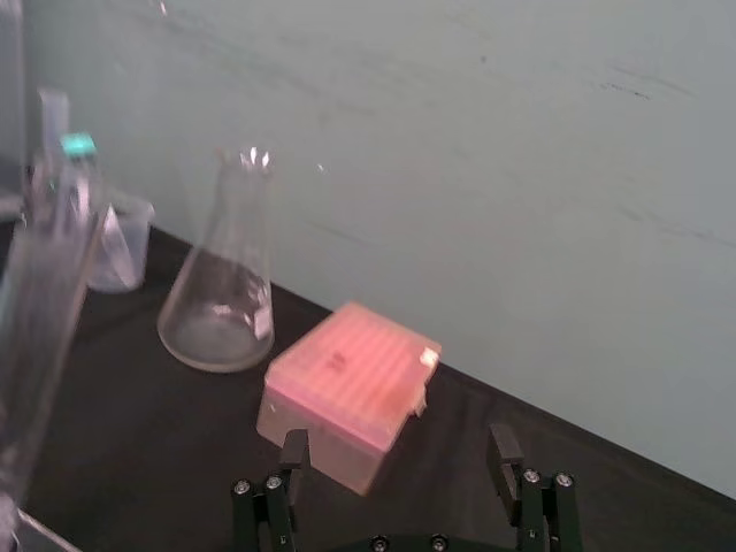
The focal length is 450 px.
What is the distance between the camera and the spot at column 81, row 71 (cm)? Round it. 80
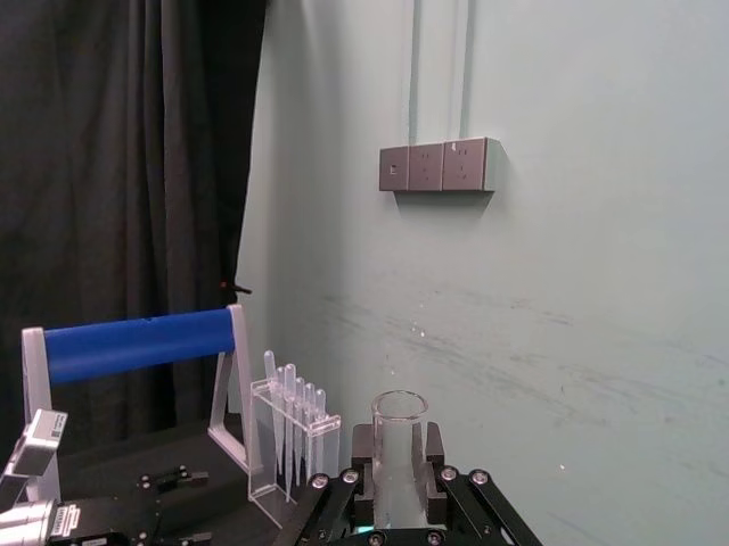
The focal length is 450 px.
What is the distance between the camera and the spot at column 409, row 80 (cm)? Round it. 91
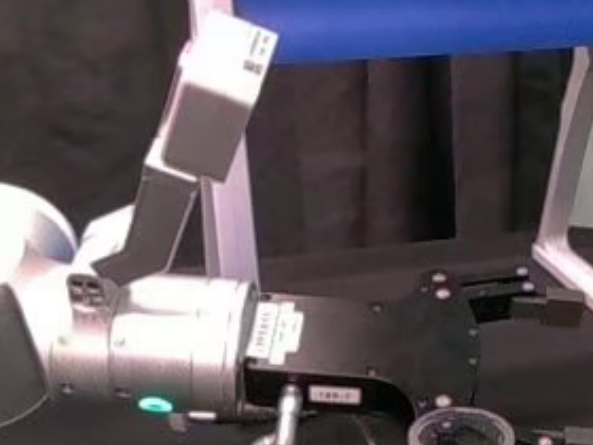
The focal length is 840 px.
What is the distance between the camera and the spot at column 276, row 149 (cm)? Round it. 114
